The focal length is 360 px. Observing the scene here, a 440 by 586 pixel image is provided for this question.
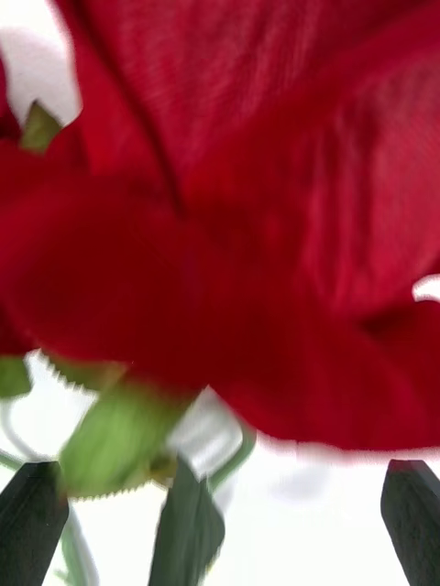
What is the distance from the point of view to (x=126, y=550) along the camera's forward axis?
0.150 metres

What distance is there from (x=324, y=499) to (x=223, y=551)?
1.95 inches

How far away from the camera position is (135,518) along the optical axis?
0.142 m

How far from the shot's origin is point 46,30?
0.265 ft

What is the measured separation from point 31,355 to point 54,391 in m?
0.014

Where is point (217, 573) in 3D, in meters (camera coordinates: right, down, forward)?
(0.001, 0.120, 0.153)

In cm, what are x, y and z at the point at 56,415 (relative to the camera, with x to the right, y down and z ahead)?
(-5.5, 4.2, 12.3)

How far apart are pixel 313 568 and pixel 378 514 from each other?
40 millimetres

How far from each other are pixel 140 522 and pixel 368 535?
90mm

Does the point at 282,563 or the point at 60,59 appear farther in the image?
the point at 282,563

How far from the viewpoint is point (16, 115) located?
87 millimetres

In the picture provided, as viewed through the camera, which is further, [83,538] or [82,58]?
[83,538]

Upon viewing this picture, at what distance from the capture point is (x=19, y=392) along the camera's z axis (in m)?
0.092

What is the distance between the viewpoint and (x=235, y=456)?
125 mm

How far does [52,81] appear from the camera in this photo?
0.085 m

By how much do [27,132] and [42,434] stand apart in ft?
0.324

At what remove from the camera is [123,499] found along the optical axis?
13.8 cm

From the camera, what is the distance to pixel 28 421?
0.409ft

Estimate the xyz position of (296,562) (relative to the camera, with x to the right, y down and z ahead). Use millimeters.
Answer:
(34, 112, 148)

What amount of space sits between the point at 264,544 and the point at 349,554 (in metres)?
0.035

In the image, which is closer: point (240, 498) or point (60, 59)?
point (60, 59)
